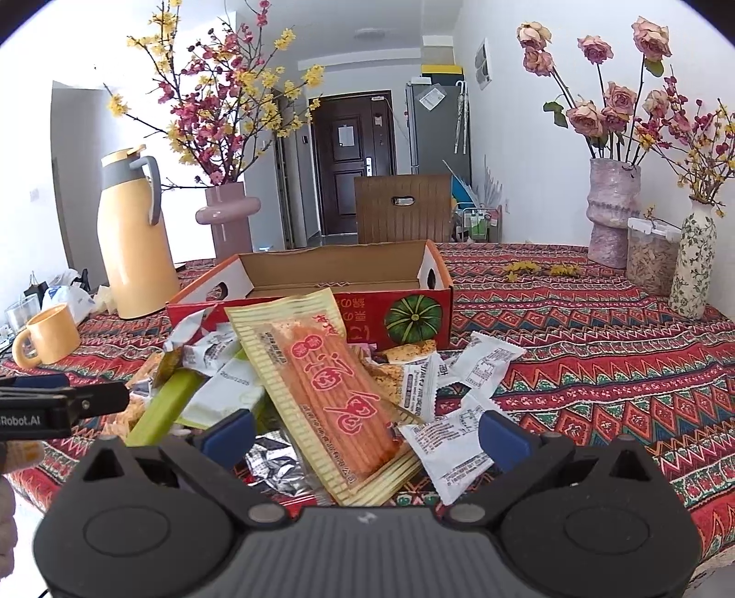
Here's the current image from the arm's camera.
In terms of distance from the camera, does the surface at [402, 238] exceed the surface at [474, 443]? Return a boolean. True
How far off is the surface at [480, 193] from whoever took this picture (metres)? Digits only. 2.51
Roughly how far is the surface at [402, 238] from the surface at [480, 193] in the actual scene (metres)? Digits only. 1.60
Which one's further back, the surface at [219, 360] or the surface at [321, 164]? surface at [321, 164]
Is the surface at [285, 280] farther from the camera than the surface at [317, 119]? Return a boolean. False
